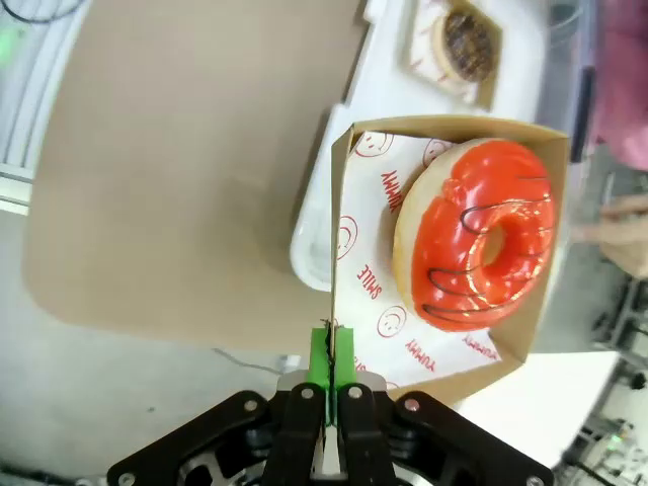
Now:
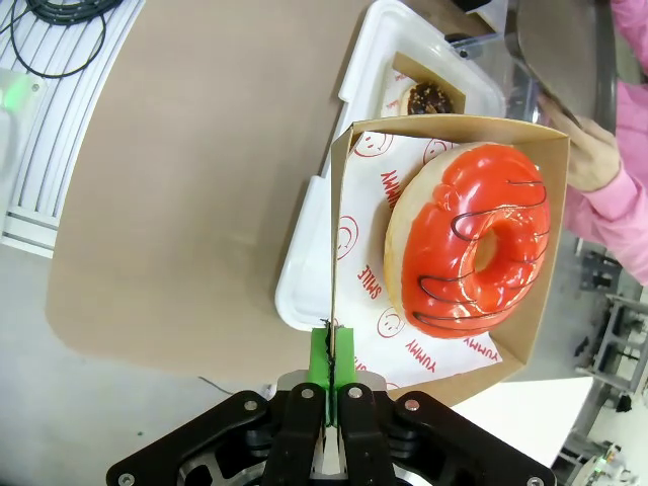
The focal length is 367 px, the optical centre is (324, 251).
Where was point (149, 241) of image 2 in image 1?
[139, 186]
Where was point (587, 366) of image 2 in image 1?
[604, 340]
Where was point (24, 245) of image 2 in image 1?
[9, 206]
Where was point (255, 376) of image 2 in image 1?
[271, 345]
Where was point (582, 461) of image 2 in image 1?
[596, 438]
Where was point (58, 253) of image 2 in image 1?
[33, 209]
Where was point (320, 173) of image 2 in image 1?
[343, 103]
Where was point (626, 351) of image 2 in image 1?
[641, 328]
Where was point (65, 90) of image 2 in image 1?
[54, 35]
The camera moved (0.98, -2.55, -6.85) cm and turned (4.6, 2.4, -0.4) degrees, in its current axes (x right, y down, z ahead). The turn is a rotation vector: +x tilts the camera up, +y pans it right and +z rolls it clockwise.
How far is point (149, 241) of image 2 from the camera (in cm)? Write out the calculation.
Same point in image 1: (139, 186)
Lens distortion: too large to triangulate
Depth ≈ 36.1 cm
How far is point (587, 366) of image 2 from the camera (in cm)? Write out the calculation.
Same point in image 1: (604, 340)
Lens distortion: too large to triangulate
Depth ≈ 358.0 cm
